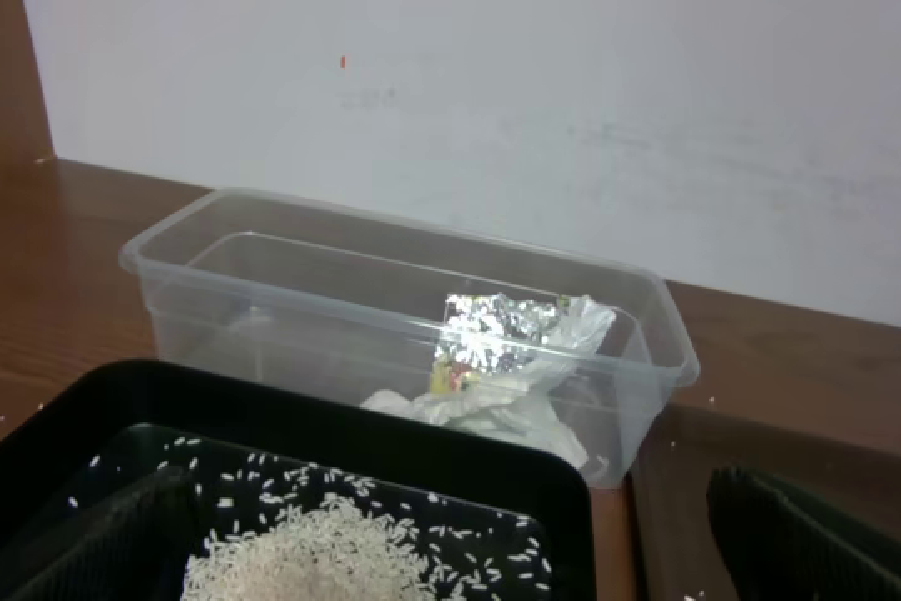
Q1. is the black tray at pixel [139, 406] left of the jaws
Return JSON.
A1. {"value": true}

Q2. Depth estimate for the black tray, please. I need it in inches. Return JSON.
A2. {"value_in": 12.2}

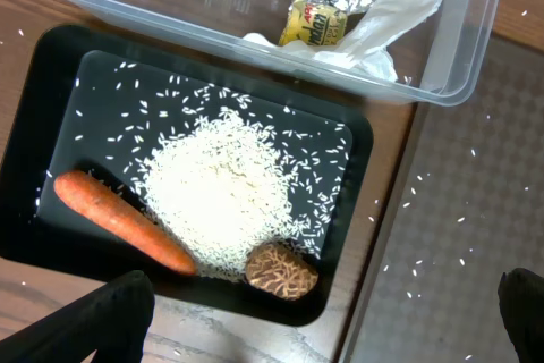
Q3. is the carrot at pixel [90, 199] left of the jaws
Return JSON.
A3. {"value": true}

Q4. Depth estimate for the black tray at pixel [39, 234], please. I need it in inches. Return JSON.
A4. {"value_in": 12.5}

